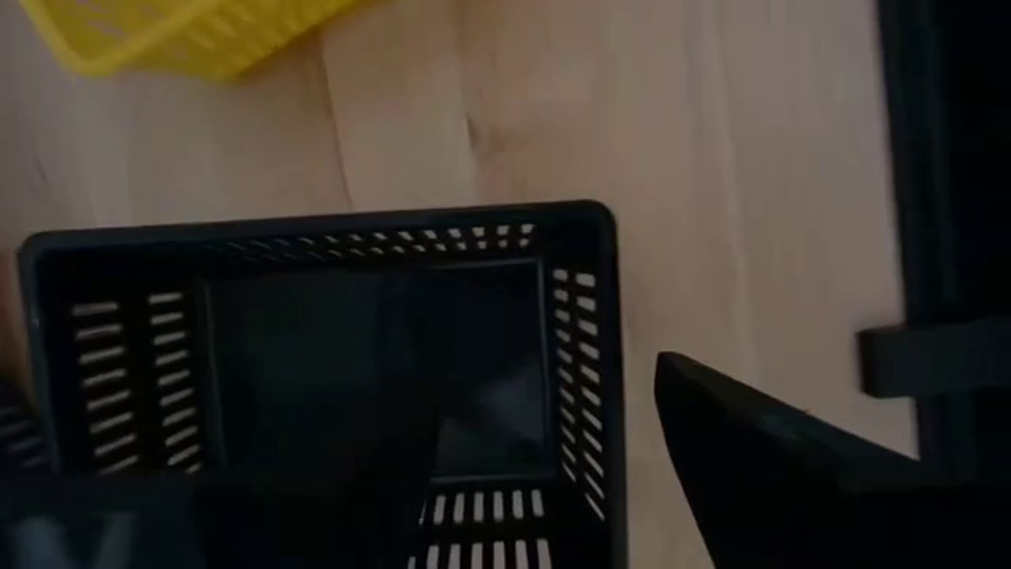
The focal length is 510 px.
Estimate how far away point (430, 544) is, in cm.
17.3
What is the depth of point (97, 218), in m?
0.189
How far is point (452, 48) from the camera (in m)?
0.185
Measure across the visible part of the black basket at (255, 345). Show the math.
Real size ≈ 15.4 cm
Opposite edges: (40, 405), (621, 383)
Size in pixels = sqrt((621 - 40)^2 + (405 - 383)^2) = 581 px
